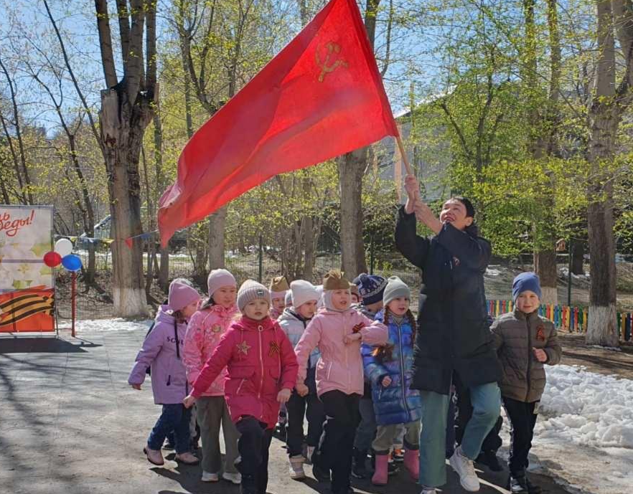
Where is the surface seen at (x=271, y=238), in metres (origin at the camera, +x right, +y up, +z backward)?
(-1.72, 0.33, -28.66)

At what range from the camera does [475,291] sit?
15.9 ft

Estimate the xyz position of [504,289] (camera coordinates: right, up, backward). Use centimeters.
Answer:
(694, -156, -2771)

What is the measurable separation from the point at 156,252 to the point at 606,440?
30.1 meters

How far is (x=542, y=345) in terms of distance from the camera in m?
5.49

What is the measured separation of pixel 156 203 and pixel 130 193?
824cm

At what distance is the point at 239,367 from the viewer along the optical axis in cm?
508

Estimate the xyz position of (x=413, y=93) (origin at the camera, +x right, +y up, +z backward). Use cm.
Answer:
(250, 398, -1952)

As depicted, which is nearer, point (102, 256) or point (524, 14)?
point (524, 14)

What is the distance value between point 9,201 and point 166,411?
88.4 ft

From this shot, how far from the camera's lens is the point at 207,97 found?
23.7 m

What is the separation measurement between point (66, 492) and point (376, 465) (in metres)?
2.24

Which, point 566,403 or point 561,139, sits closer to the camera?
point 566,403

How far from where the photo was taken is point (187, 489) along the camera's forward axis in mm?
5310

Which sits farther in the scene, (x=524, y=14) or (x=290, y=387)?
(x=524, y=14)

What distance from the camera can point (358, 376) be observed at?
550 cm

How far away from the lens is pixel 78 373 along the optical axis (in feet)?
33.8

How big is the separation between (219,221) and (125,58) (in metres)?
5.50

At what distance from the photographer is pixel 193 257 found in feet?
107

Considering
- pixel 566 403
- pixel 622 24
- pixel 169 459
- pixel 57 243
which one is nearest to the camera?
pixel 169 459

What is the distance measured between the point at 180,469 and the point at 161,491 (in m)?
0.65

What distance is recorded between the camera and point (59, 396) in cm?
859

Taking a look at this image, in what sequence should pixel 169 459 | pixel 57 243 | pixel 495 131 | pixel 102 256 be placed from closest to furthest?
1. pixel 169 459
2. pixel 57 243
3. pixel 495 131
4. pixel 102 256
